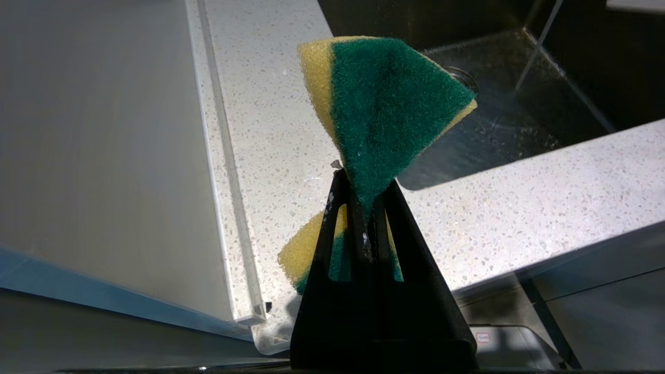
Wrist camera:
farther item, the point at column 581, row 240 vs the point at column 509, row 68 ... point at column 509, row 68
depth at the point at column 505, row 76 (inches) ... 28
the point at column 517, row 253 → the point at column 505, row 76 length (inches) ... 21
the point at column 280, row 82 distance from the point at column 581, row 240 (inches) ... 14
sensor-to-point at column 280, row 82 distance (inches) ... 16
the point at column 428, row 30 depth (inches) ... 27
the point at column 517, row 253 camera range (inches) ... 12
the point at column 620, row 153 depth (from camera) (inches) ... 14
